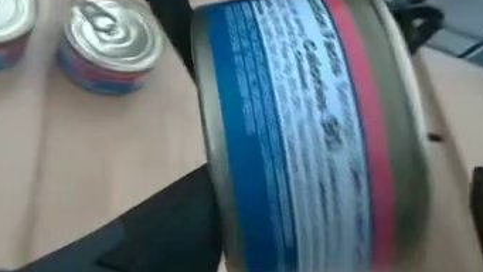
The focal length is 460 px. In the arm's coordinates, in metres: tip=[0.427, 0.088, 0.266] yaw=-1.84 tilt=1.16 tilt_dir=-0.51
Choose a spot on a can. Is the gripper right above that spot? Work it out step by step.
Can: pixel (310, 102)
Going straight down, the gripper lands at: (354, 178)
Error right in the picture ≈ -0.020 m
Error up in the picture ≈ 0.003 m
Picture right, in the arm's axes = (cos(yaw), sin(yaw)) = (cos(-1.84), sin(-1.84)) = (-0.266, -0.964)
Picture up, in the arm's axes = (-sin(yaw), cos(yaw)) = (0.964, -0.266)
Move = error right * picture right + error up * picture up = -0.020 * (-0.266, -0.964) + 0.003 * (0.964, -0.266) = (0.008, 0.018) m
New position = tip + move = (0.427, 0.088) + (0.008, 0.018) = (0.435, 0.106) m
Length of the move = sqrt(0.008^2 + 0.018^2) = 0.01970 m
Lined up (within 0.02 m)? 0.01970 < 0.02, so yes
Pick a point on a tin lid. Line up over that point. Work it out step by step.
Tin lid: pixel (112, 29)
Going straight down, the gripper lands at: (354, 178)
Error right in the picture ≈ -0.083 m
Error up in the picture ≈ 0.246 m
Picture right, in the arm's axes = (cos(yaw), sin(yaw)) = (cos(-1.84), sin(-1.84)) = (-0.266, -0.964)
Picture up, in the arm's axes = (-sin(yaw), cos(yaw)) = (0.964, -0.266)
Move = error right * picture right + error up * picture up = -0.083 * (-0.266, -0.964) + 0.246 * (0.964, -0.266) = (0.259, 0.015) m
New position = tip + move = (0.427, 0.088) + (0.259, 0.015) = (0.686, 0.103) m
Length of the move = sqrt(0.259^2 + 0.015^2) = 0.259 m
Lined up to begin with (within 0.02 m)? 0.259 >= 0.02, so no
